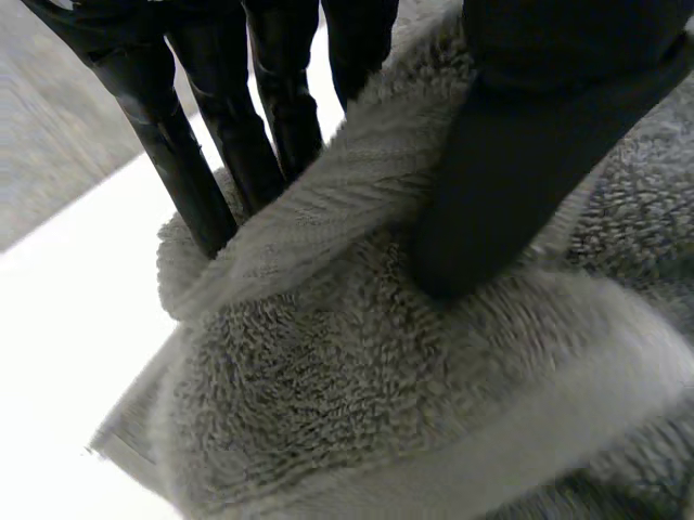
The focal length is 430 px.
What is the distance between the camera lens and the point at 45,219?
1.764 ft

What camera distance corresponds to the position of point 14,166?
50.9cm

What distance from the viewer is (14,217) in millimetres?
518

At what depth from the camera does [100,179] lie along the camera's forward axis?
573 mm

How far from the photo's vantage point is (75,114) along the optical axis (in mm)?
541

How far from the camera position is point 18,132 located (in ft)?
1.656

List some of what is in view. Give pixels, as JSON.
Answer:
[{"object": "towel", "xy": [358, 400]}]

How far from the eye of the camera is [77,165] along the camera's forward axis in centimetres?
55.4

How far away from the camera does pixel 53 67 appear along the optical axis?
1.690ft
